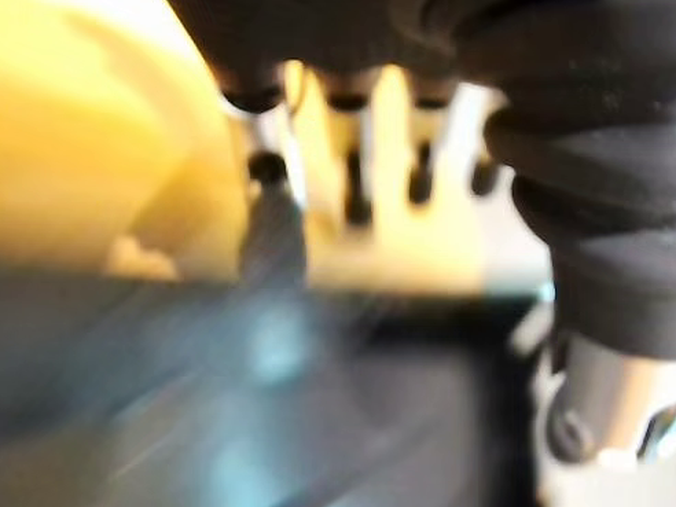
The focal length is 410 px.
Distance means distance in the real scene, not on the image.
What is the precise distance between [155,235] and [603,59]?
16.7 centimetres

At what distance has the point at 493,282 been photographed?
8.48 inches

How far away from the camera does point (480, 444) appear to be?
0.17 metres

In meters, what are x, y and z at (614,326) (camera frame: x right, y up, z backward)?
(0.054, -0.014, -0.075)

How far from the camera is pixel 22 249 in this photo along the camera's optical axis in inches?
6.23

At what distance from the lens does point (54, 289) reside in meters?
0.16

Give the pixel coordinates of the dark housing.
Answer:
(331, 485)

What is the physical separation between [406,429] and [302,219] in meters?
0.10

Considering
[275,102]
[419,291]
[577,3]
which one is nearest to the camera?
[577,3]

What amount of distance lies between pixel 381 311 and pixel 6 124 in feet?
0.53

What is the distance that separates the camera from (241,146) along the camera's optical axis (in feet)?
0.38

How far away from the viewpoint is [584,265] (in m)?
0.06

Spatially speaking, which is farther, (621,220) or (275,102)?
(275,102)

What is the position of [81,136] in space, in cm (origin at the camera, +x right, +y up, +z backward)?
(-10.1, 4.6, -17.9)

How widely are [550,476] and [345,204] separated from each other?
16.1 centimetres

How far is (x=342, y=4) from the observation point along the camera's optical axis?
0.07 m

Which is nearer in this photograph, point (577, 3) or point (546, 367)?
point (577, 3)

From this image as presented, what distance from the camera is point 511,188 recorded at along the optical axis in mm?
70
